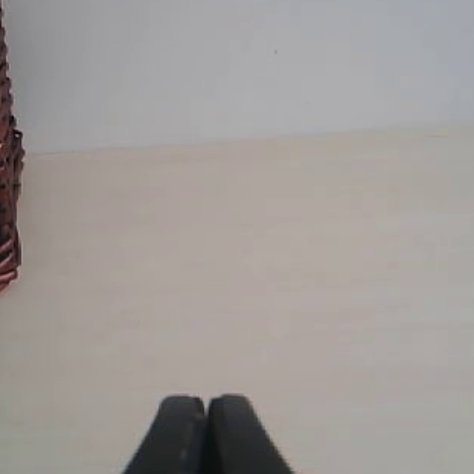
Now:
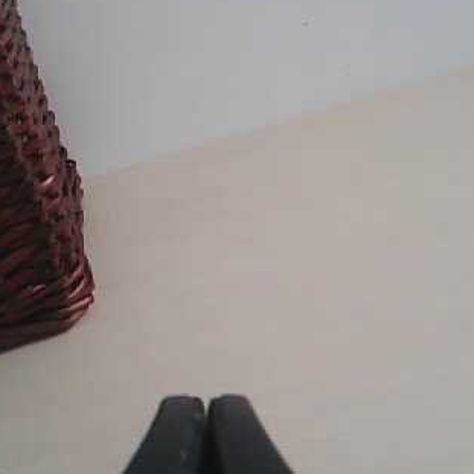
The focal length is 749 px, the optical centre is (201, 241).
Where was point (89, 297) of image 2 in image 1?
[12, 273]
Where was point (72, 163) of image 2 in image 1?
[18, 135]
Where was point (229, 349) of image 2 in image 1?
[146, 352]
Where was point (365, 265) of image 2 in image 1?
[291, 296]
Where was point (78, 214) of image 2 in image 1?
[15, 187]
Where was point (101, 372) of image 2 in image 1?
[12, 351]
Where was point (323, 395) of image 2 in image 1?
hidden
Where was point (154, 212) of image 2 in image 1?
[93, 201]
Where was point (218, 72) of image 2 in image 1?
[183, 78]
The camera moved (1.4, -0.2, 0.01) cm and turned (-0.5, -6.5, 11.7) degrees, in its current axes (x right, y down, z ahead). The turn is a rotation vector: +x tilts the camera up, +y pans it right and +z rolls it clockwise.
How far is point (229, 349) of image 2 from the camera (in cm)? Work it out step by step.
Match in image 1: (146, 352)
Lens distortion: small
With the camera's turn undone = (146, 352) rotated by (0.5, 6.5, -11.7) degrees = (253, 346)
Shift in x = 253 − 229 = 24 px
Pixels from centre = 253 − 201 = 52 px
Depth = (focal length × move right − pixels from centre × move ahead) / shift = (749 × 1.4 − 52 × 0.01) / 24 = (1048.6 − 0.52) / 24 = 1048.08 / 24 = 43.7 cm
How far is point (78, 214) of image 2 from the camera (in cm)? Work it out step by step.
Match in image 1: (15, 187)
Lens distortion: small
With the camera's turn undone = (15, 187) rotated by (0.5, 6.5, -11.7) degrees = (95, 211)
Shift in x = 95 − 78 = 17 px
Pixels from centre = 95 − 201 = -106 px
Depth = (focal length × move right − pixels from centre × move ahead) / shift = (749 × 1.4 − (-106) × 0.01) / 17 = (1048.6 − (-1.06)) / 17 = 1049.66 / 17 = 61.7 cm
